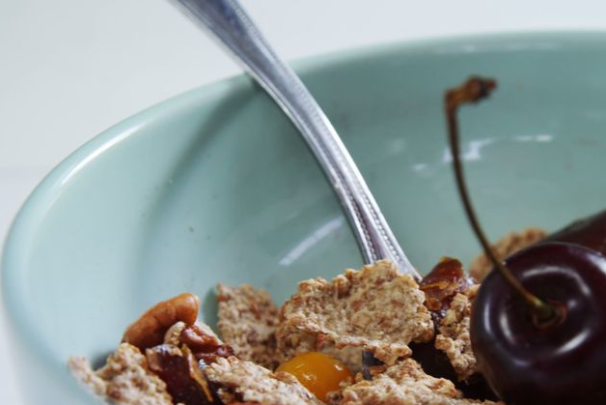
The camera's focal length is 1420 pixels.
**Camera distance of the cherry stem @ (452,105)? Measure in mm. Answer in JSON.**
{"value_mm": 172}

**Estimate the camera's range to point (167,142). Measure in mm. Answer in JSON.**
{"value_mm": 249}

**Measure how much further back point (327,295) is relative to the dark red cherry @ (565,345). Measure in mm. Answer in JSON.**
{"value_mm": 52}

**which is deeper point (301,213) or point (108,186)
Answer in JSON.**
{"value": "point (301,213)"}

